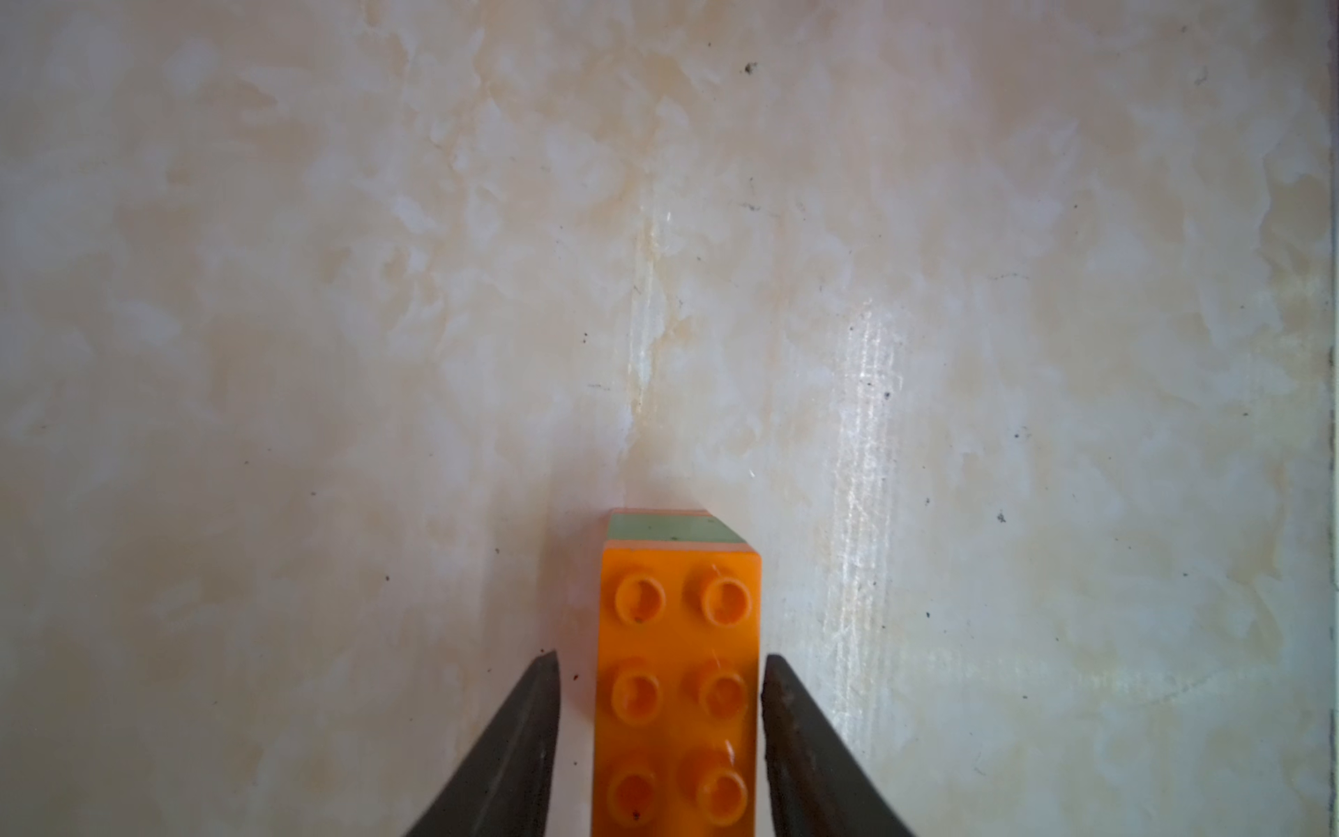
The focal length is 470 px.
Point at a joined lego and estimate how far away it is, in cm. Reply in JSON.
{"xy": [677, 689], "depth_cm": 8.8}
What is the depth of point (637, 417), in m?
0.15
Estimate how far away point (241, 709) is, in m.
0.14
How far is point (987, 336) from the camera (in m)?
0.16
